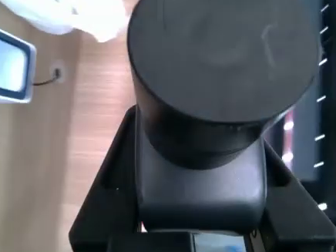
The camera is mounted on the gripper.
At what distance from the camera does the point at <67, 84> appear, in millimetres? Tell me briefly.
596 mm, roughly.

How far away from the viewer does the point at <52, 108> sit, in millimetres? Tell me briefly.
Looks like 548 mm.

Less than 300 mm between the lens and the point at <87, 40>? (yes/no)
No.

i need the depth for the point at <56, 219>
Answer in millimetres. Answer in a sentence.
It's about 603 mm away.

Estimate the true distance between the point at <61, 8> and the point at <52, 108>. Answer in millimetres. Answer in a sentence.
I'd say 228 mm.

Quick check: how far is the point at <39, 118> from the point at <56, 219>, in millimetres? Tell me briefly.
roughly 260 mm

